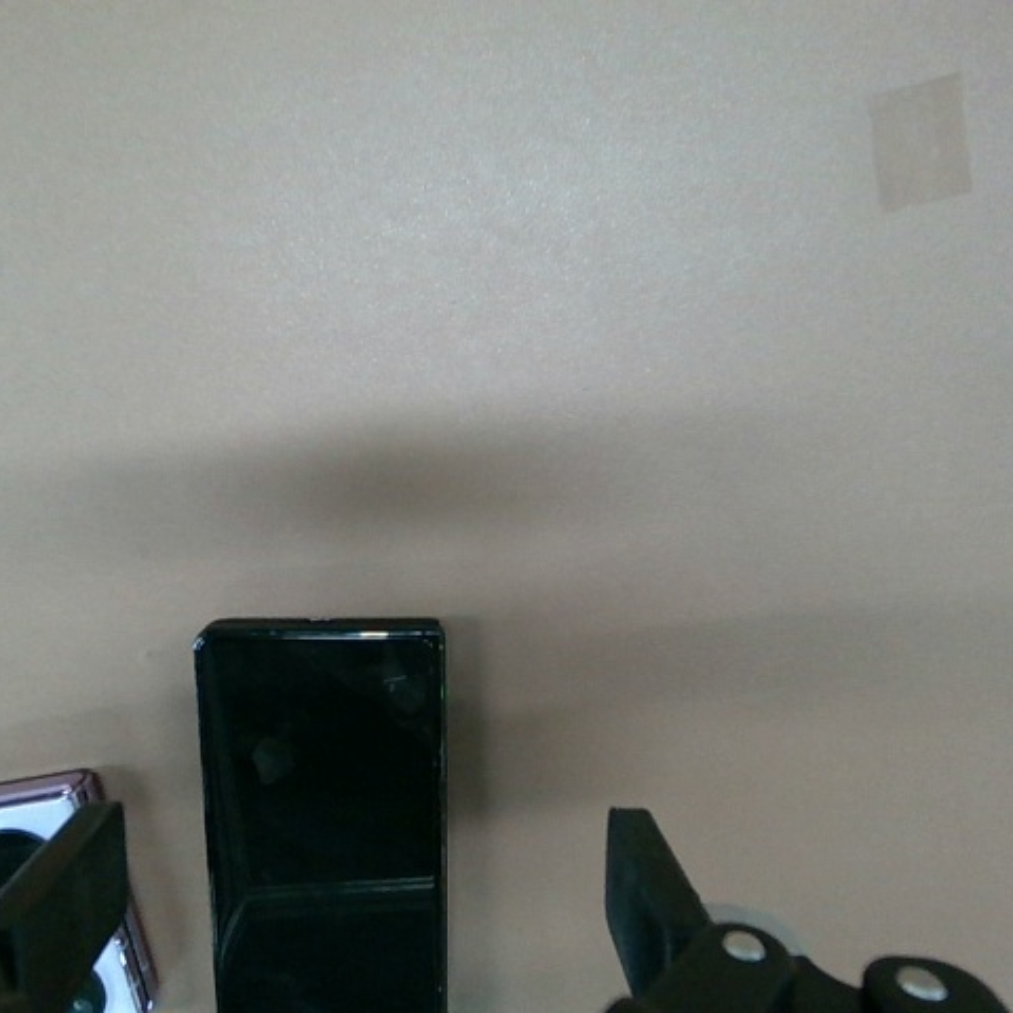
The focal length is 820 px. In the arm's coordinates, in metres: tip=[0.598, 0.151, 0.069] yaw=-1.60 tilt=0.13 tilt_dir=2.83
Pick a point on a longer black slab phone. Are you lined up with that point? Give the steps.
Longer black slab phone: at (321, 712)
Going straight down, the gripper lands at: (391, 687)
Error right in the picture ≈ -0.020 m
Error up in the picture ≈ -0.007 m
Picture right, in the arm's axes = (cos(yaw), sin(yaw)) = (cos(-1.60), sin(-1.60)) = (-0.029, -1.000)
Picture up, in the arm's axes = (-sin(yaw), cos(yaw)) = (1.000, -0.029)
Move = error right * picture right + error up * picture up = -0.020 * (-0.029, -1.000) + (-0.007) * (1.000, -0.029) = (-0.006, 0.020) m
Goal = tip + move = (0.598, 0.151) + (-0.006, 0.020) = (0.592, 0.171) m
Distance to move = sqrt((-0.006)^2 + 0.020^2) = 0.021 m
Lined up (within 0.02 m)? 0.021 >= 0.02, so no
